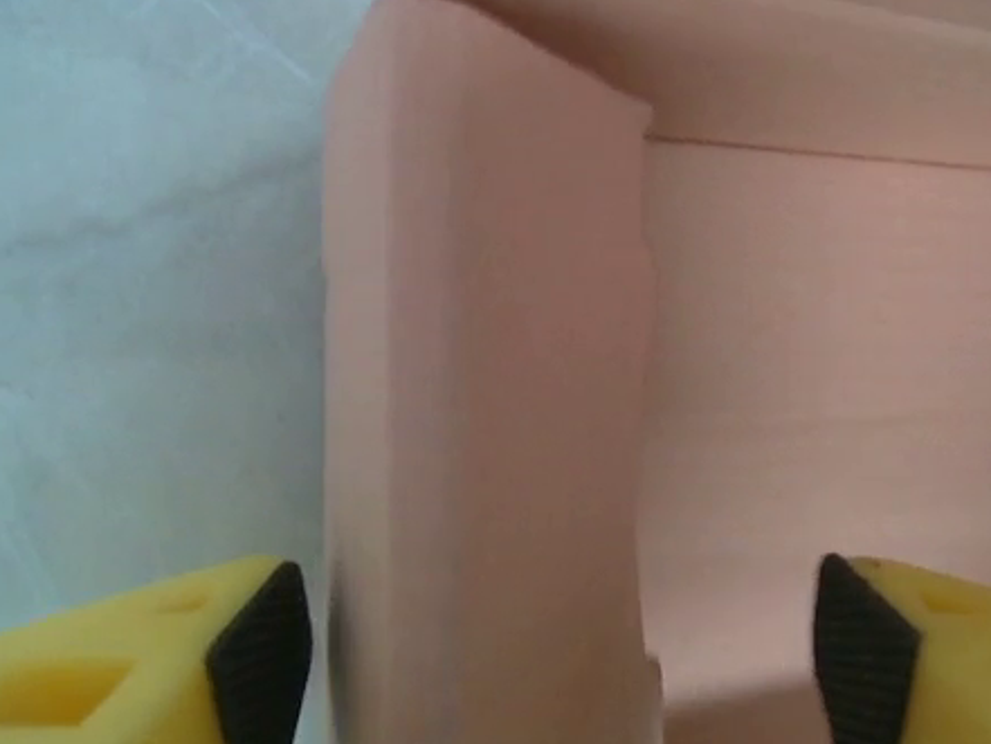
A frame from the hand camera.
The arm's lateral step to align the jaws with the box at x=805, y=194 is 0.04 m to the right.
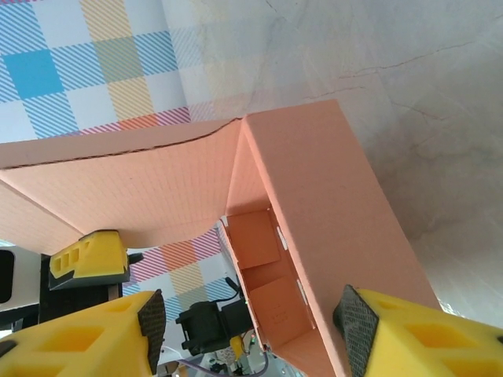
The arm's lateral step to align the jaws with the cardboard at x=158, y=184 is 0.05 m to the left.
